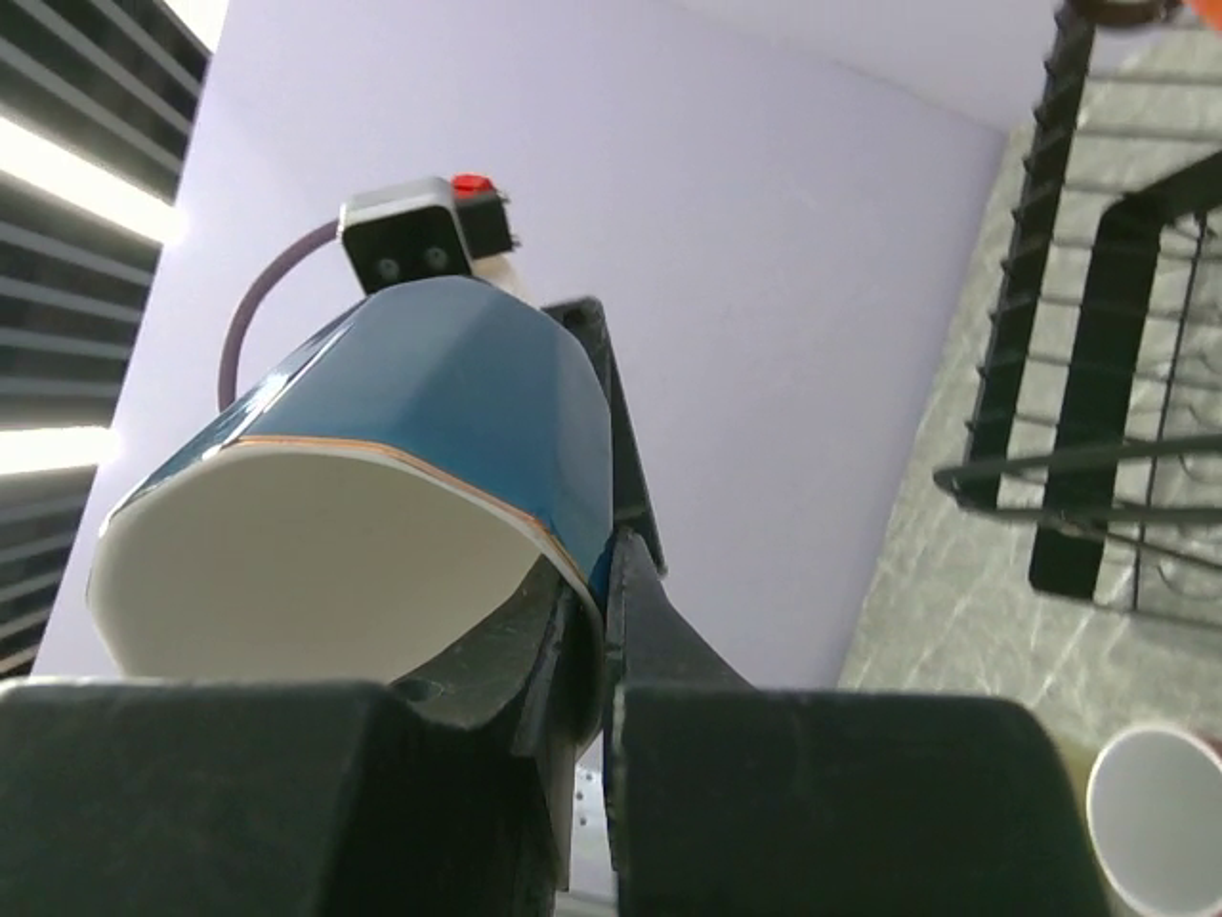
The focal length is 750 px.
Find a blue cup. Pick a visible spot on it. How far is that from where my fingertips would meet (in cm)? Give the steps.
Where the fingertips would meet: at (599, 547), depth ~ 14.9 cm
Blue cup: at (231, 568), depth ~ 13.6 cm
Forward = object depth - fingertip depth = 13.6 - 14.9 = -1.3 cm
Right of the fingertips ~ -6.7 cm
Down from the fingertips ~ 0.2 cm
Straight-line distance = sqrt(forward**2 + right**2 + down**2) = sqrt((-1.3)**2 + (-6.7)**2 + 0.2**2) = 6.8 cm
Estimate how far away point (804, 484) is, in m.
0.874
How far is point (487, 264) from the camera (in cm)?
28.3
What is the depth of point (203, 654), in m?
0.135
